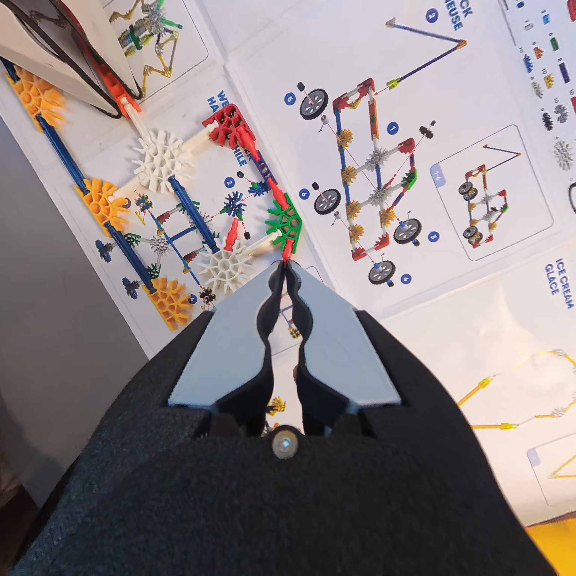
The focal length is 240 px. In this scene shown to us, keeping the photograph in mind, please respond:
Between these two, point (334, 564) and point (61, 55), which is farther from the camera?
point (61, 55)

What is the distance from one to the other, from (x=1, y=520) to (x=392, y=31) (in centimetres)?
45.6

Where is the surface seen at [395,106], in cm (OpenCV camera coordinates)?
(6.4, -10.9, 14.5)

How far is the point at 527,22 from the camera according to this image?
0.134 m

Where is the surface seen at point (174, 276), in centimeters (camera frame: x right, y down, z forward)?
(-8.0, -0.8, 17.0)

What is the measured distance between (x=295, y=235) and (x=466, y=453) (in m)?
0.132

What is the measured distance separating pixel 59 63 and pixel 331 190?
0.156 metres

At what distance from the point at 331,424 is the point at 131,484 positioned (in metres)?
0.051

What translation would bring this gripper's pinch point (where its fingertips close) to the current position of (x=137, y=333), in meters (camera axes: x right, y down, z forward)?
(-0.110, 0.048, 0.025)

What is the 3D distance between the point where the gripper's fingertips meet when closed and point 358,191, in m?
0.065

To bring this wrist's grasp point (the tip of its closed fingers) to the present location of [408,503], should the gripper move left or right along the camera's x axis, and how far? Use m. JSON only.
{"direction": "right", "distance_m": 0.022}

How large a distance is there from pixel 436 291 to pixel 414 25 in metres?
0.156

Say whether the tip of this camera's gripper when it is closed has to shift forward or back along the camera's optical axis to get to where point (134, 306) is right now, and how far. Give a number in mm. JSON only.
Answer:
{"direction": "forward", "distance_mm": 22}

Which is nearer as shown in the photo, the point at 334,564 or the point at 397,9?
the point at 334,564

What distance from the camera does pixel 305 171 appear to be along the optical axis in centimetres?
15.4

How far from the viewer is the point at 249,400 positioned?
6.9 cm

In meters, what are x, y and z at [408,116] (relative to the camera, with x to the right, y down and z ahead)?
(0.073, -0.103, 0.146)

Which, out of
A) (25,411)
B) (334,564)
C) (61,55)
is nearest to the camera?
(334,564)

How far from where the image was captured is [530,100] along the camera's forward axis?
0.459 ft

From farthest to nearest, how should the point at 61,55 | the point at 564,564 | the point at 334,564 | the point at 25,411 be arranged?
the point at 25,411 → the point at 564,564 → the point at 61,55 → the point at 334,564

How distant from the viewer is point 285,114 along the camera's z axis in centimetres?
14.9

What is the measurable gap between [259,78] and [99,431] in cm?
18.7

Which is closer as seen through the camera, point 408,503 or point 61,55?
point 408,503

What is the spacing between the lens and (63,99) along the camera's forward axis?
155 millimetres

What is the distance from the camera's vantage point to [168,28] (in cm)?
14.5

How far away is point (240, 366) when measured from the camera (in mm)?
73

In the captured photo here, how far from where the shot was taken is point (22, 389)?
18.9cm
